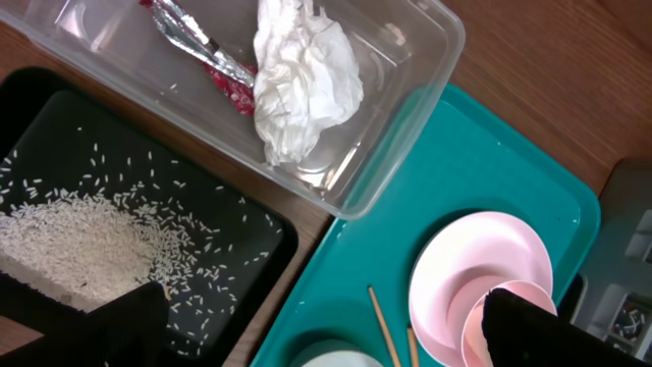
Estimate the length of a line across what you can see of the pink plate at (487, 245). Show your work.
Actual size ≈ 18.2 cm
Opposite edges: (413, 328), (533, 231)
Apparent size = √((533 − 413)² + (328 − 231)²) = 154 px
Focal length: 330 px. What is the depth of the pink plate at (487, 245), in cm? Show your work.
Distance from the camera = focal length × actual size / apparent size = 330 × 18.2 / 154 = 39.0 cm
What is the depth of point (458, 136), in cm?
38.2
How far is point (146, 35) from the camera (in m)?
0.305
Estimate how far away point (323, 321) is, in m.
0.361
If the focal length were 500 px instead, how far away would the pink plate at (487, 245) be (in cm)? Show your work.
Distance from the camera = focal length × actual size / apparent size = 500 × 18.2 / 154 = 59.1 cm
